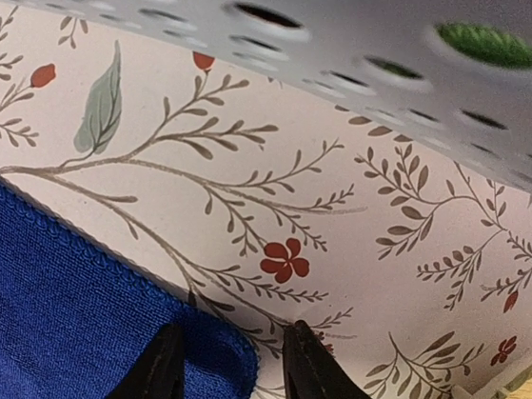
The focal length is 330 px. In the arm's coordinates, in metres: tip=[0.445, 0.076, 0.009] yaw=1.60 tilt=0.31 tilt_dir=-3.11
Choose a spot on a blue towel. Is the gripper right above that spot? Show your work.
Blue towel: pixel (33, 314)
Going straight down, the gripper lands at: (233, 334)
Gap right in the picture ≈ -0.073 m
Gap up in the picture ≈ 0.001 m
Picture right, in the arm's axes = (cos(yaw), sin(yaw)) = (cos(1.60), sin(1.60)) = (-0.029, 1.000)
Picture up, in the arm's axes = (-sin(yaw), cos(yaw)) = (-1.000, -0.029)
Move = gap right * picture right + gap up * picture up = -0.073 * (-0.029, 1.000) + 0.001 * (-1.000, -0.029) = (0.001, -0.073) m
New position = tip + move = (0.445, 0.076) + (0.001, -0.073) = (0.446, 0.003) m
Length of the move = sqrt(0.001^2 + (-0.073)^2) = 0.073 m
Lined up (within 0.02 m)? 0.073 >= 0.02, so no
